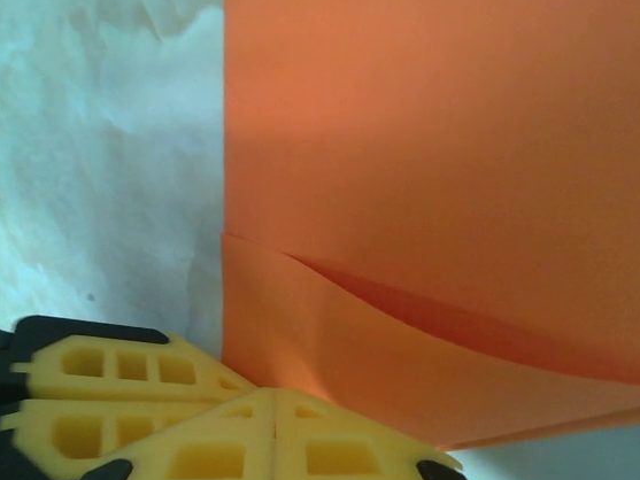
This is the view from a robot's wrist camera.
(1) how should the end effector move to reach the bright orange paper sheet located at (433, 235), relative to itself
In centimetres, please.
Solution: 2.9 to the right, then 3.7 up, then 0.6 forward
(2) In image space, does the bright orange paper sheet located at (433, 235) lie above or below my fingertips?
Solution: above
